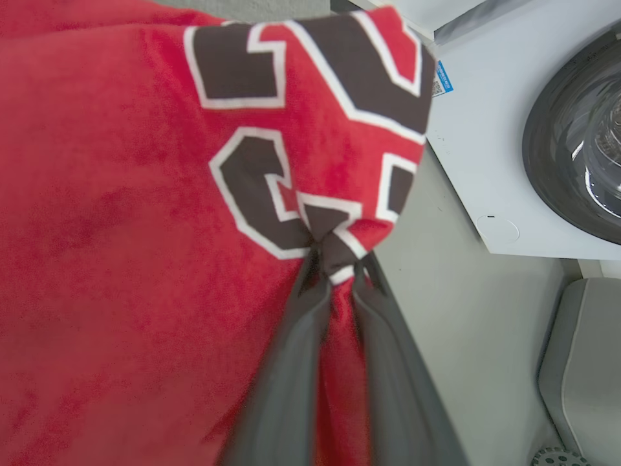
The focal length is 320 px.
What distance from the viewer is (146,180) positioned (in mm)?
126

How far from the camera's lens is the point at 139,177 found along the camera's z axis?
0.125 metres

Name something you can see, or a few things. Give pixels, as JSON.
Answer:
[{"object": "garment", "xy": [87, 226]}, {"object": "grey padded seat", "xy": [604, 362]}]

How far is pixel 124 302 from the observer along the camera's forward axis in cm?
12.5

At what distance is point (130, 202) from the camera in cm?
12.5

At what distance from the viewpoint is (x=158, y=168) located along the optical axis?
0.126 m
